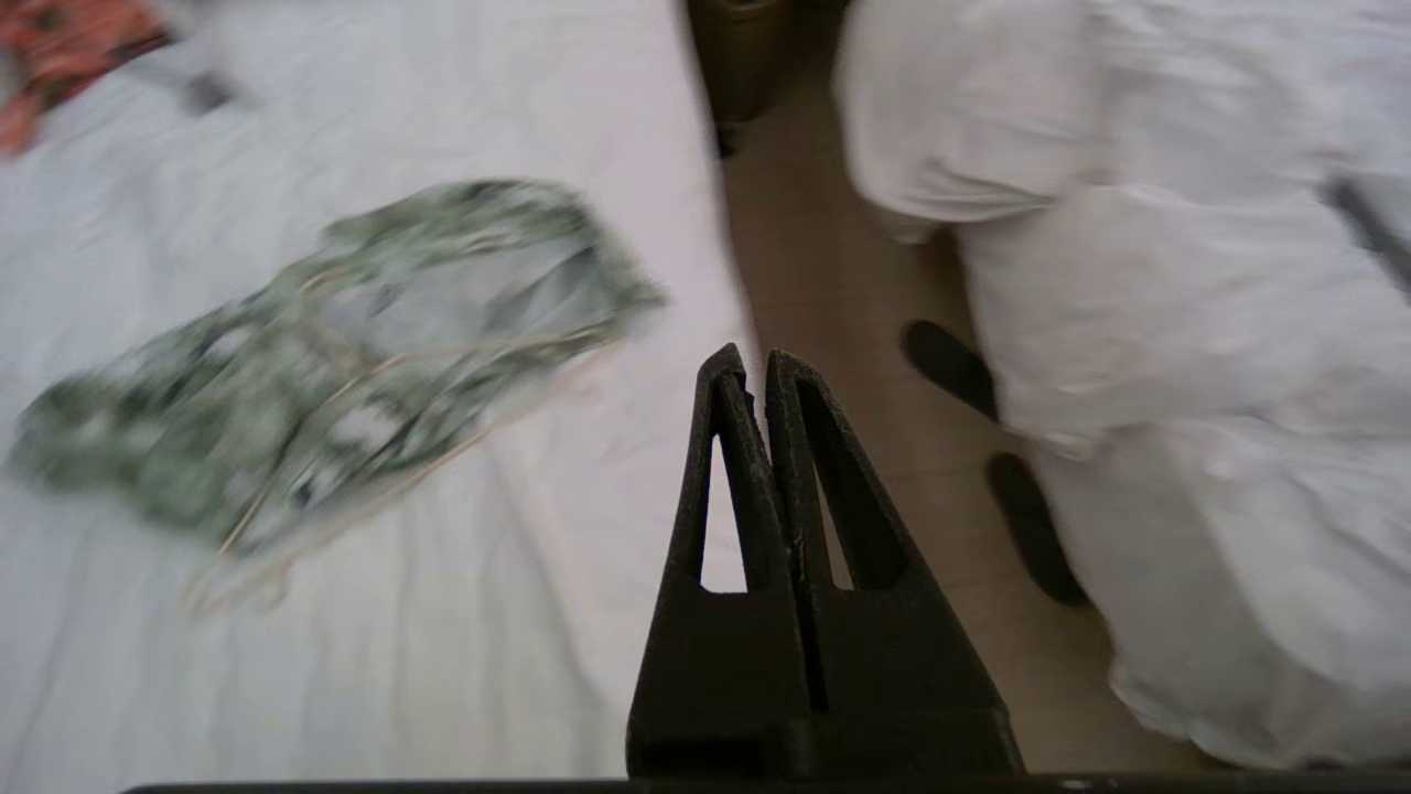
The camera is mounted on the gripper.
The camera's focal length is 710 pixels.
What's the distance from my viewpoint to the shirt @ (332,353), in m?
0.620 m
